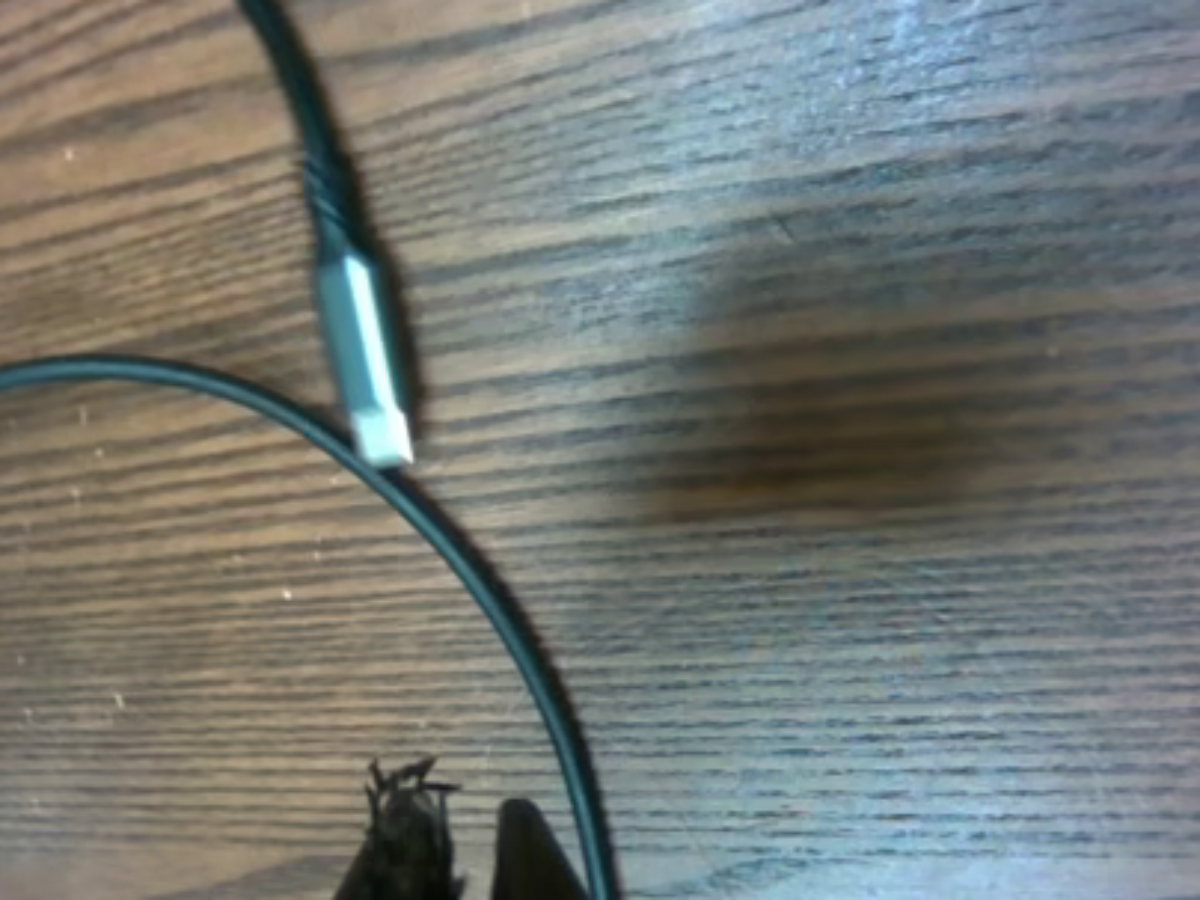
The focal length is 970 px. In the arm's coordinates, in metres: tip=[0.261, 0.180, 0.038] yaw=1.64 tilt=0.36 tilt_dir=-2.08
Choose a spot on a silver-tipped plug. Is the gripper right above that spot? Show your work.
Silver-tipped plug: pixel (351, 286)
Where the gripper would land: (587, 658)
Offset right in the image ≈ -0.034 m
Offset up in the image ≈ 0.053 m
Image right, in the arm's axes = (cos(yaw), sin(yaw)) = (cos(1.64), sin(1.64)) = (-0.069, 0.998)
Image up, in the arm's axes = (-sin(yaw), cos(yaw)) = (-0.998, -0.069)
Move = offset right * image right + offset up * image up = -0.034 * (-0.069, 0.998) + 0.053 * (-0.998, -0.069) = (-0.051, -0.038) m
Target = tip + move = (0.261, 0.180) + (-0.051, -0.038) = (0.210, 0.142) m
Distance to move = sqrt((-0.051)^2 + (-0.038)^2) = 0.064 m
Lined up (within 0.02 m)? 0.064 >= 0.02, so no
